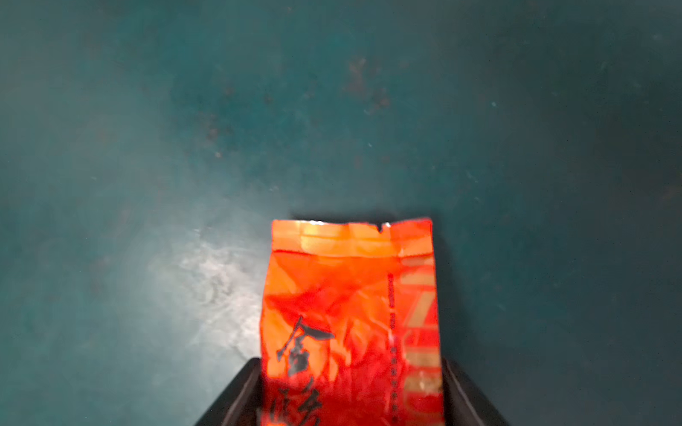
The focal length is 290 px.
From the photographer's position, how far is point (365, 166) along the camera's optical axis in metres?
0.111

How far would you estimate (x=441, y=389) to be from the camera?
3.05 inches

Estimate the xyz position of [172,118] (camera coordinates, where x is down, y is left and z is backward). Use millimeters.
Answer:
(-37, 72, -122)

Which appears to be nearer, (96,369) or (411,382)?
(411,382)

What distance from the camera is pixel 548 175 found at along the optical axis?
104mm

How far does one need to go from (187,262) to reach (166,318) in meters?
0.022

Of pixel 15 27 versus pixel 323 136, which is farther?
pixel 15 27

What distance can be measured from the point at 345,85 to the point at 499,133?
2.41 inches

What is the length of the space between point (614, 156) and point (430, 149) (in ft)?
0.211

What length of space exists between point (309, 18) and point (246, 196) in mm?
74

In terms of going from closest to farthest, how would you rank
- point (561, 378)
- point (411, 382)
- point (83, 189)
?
1. point (411, 382)
2. point (561, 378)
3. point (83, 189)

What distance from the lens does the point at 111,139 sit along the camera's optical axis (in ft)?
0.410

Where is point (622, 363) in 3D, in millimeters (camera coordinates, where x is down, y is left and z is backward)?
(47, -95, -96)

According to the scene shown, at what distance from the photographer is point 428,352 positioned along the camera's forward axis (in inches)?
3.01

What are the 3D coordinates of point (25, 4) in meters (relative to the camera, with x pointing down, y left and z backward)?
(-0.092, 0.149, -0.136)

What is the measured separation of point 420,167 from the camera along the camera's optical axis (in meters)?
0.109

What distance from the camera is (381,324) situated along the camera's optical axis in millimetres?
78

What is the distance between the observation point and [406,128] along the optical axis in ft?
0.365

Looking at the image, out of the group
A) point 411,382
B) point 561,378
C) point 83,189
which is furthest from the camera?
point 83,189

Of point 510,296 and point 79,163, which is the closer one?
point 510,296

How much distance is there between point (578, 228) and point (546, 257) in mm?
15

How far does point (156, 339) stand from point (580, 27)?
0.199 meters

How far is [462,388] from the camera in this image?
0.077 m
